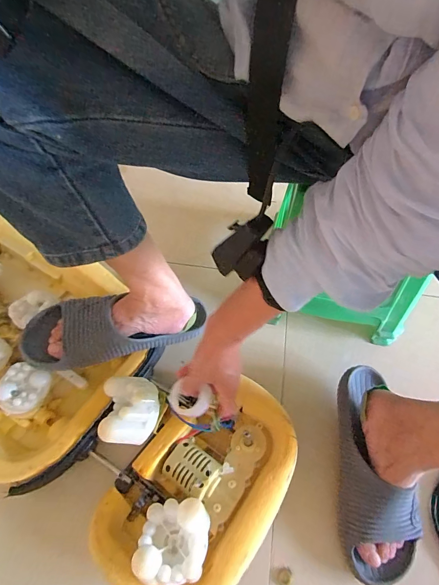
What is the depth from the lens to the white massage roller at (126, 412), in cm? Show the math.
Edges: (128, 376), (128, 445)
Physical size across the view ≈ 9.7 cm
Size in pixels = 445 − 376 = 69 px
Focal length ≈ 340 px
Depth = focal length × physical size ÷ size in pixels = 340 × 9.7 ÷ 69 = 47.8 cm
